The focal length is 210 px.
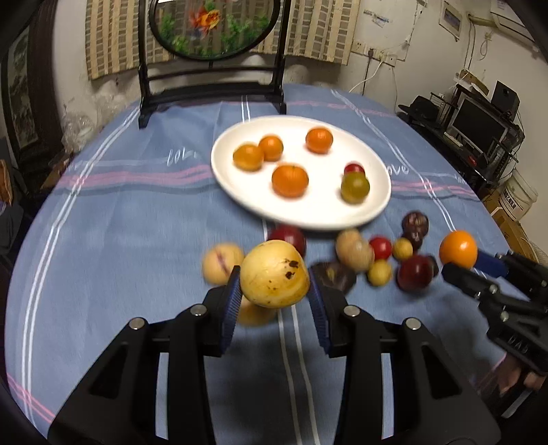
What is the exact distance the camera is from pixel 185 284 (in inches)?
6.89

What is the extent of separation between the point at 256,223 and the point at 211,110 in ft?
1.126

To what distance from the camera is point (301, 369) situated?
0.136m

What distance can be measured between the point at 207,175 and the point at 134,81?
112.0cm

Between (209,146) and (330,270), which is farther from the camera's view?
(209,146)

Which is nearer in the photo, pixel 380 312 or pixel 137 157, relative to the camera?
pixel 380 312

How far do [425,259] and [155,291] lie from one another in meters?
0.266

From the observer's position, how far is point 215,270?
161 millimetres

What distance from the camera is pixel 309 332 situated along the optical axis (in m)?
0.159

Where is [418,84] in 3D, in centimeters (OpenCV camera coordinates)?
(100.6, -92.2, 98.8)

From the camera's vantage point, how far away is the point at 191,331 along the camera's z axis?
0.207ft

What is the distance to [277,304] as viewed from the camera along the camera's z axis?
9.9 cm

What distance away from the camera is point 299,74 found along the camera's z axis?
968 millimetres

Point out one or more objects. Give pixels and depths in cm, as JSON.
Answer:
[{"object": "speckled yellow fruit", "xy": [275, 278], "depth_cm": 9.5}, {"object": "white plate", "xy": [308, 212], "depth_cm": 24.5}]

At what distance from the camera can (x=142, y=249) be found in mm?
191

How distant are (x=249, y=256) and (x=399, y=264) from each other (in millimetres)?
193

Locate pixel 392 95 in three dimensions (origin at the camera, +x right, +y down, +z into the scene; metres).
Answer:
(0.796, -0.814, 1.076)
